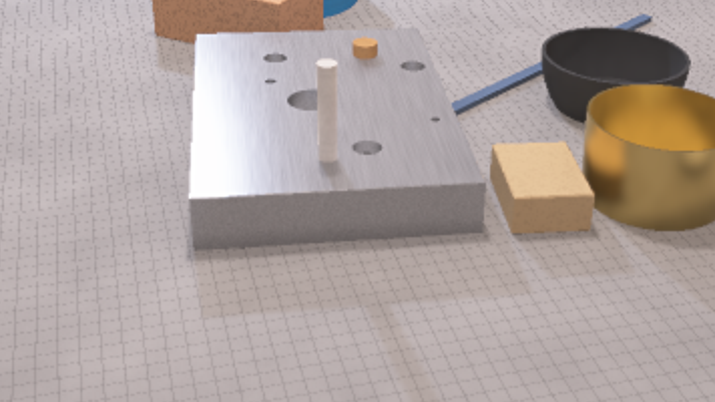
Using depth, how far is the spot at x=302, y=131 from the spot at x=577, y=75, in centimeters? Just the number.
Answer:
17.1
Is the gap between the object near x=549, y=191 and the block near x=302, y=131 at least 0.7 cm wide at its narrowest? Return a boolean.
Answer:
true
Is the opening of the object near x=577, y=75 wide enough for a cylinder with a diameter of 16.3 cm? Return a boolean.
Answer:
false
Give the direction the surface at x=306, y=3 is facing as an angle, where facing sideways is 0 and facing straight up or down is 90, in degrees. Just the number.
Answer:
1
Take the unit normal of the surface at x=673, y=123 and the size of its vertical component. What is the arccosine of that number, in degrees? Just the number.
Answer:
88
